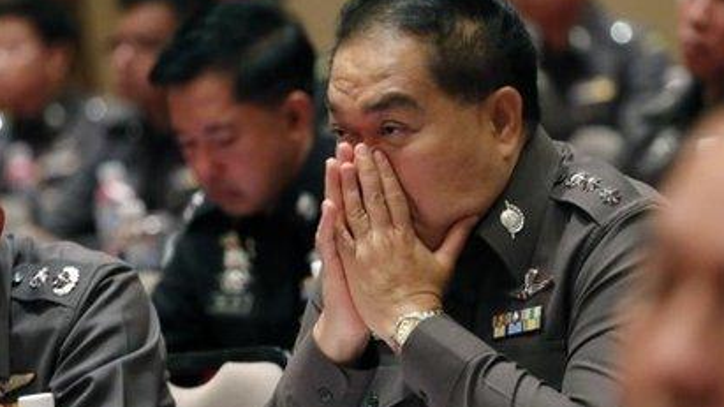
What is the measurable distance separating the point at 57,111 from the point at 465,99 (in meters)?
9.63

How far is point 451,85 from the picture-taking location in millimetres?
4938

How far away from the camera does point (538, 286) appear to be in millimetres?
4806

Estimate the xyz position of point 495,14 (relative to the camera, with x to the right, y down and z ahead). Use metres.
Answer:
(0.20, -0.28, 5.08)

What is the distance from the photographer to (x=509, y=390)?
14.4 ft

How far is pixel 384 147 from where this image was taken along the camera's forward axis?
4919 mm

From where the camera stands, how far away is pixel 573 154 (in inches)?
204

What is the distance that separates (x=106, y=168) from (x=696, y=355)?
10.1m

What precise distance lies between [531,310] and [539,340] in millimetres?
52

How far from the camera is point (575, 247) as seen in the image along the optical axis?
476cm

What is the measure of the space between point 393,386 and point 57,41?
9907 millimetres

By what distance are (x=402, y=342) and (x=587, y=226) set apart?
1.20 ft

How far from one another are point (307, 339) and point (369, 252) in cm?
21

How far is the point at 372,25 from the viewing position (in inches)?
198

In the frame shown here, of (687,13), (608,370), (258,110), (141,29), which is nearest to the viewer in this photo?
(608,370)

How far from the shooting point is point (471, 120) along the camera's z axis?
495 cm

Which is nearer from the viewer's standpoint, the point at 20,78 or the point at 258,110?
the point at 258,110

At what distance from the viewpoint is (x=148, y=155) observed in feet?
39.8

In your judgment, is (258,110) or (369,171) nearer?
(369,171)

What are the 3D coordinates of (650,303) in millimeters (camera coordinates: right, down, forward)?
(186, 65, 2217)

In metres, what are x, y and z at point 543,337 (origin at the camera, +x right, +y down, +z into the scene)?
(0.25, 0.19, 4.76)

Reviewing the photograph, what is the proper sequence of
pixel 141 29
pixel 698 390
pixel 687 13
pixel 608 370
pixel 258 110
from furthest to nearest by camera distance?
pixel 141 29 > pixel 687 13 > pixel 258 110 > pixel 608 370 > pixel 698 390

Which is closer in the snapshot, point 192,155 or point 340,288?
point 340,288
